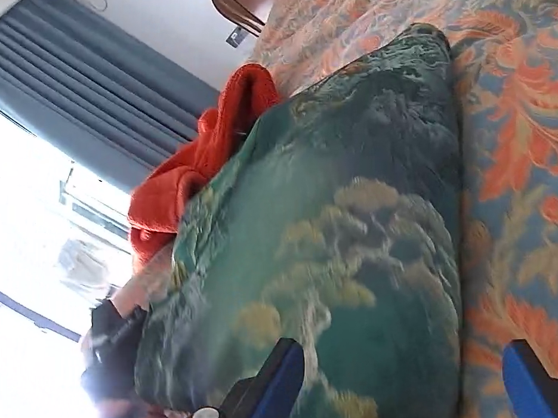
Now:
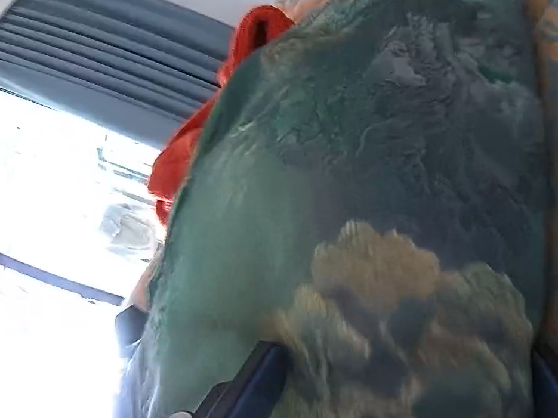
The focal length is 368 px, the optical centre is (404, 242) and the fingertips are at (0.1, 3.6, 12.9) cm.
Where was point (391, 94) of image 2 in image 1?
[375, 127]
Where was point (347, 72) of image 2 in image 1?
[352, 117]
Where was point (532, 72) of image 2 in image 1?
[453, 120]
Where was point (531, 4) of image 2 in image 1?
[462, 82]
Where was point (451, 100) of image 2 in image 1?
[404, 130]
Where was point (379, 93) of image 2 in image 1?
[370, 127]
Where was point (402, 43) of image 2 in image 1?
[380, 104]
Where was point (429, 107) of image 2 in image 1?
[393, 132]
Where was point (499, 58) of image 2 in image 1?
[430, 111]
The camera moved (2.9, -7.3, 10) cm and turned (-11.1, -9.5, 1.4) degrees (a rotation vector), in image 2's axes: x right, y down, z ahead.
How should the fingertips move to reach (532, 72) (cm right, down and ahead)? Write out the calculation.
Same point in image 1: (453, 120)
Lens distortion: too large to triangulate
Depth by eye ≈ 12.2 cm
Right of the camera ≈ 4.8 cm
Down from the camera ≈ -6.4 cm
From the fingertips = (right, down, depth) - fingertips = (4.8, -6.4, 12.2) - (0.1, 3.6, 12.9) = (4.7, -10.0, -0.7) cm
Between the fingers? no
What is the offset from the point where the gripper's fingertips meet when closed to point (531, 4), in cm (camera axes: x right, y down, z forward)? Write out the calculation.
Same point in image 1: (462, 82)
Lens distortion: too large to triangulate
Depth by eye ≈ 14.5 cm
Right of the camera ≈ 6.3 cm
Down from the camera ≈ -11.7 cm
From the fingertips = (right, down, depth) - fingertips = (6.3, -11.7, 14.5) - (0.1, 3.6, 12.9) = (6.2, -15.3, 1.6) cm
Between the fingers? no
